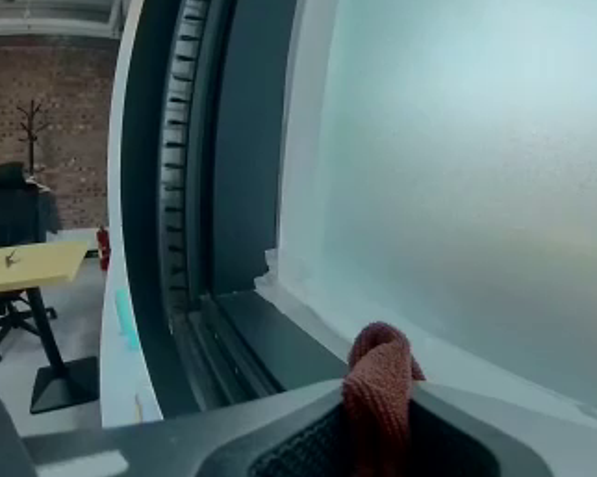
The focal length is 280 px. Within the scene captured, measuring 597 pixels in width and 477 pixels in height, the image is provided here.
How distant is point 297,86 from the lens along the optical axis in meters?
0.196

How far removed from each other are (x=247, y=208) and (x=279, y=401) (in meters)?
0.154

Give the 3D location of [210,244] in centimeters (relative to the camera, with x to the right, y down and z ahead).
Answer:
(-6.5, 0.4, 21.4)

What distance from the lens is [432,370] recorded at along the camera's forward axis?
109 mm

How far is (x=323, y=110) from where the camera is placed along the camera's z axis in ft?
0.560

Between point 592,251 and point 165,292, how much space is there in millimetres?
253

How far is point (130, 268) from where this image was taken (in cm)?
23.1

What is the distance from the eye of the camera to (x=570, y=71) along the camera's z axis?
5.4 centimetres

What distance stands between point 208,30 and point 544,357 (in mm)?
260

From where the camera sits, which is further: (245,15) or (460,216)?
(245,15)

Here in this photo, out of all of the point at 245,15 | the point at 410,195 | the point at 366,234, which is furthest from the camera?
the point at 245,15

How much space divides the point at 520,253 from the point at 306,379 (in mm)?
116

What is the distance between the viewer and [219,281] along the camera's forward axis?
221 mm

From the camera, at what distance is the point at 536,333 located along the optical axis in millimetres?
69

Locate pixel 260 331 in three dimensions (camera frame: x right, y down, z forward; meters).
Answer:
(-0.026, 0.059, 0.180)

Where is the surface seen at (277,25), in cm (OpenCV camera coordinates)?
(-2.4, -15.6, 18.6)

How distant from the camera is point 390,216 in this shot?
0.420 ft

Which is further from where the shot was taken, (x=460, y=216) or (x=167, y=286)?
(x=167, y=286)

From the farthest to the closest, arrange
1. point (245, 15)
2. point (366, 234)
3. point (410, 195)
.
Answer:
point (245, 15), point (366, 234), point (410, 195)

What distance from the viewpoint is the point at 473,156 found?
88 mm

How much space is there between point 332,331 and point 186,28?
0.225 metres

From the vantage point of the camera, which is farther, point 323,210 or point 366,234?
point 323,210

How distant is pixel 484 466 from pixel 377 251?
10.5 centimetres
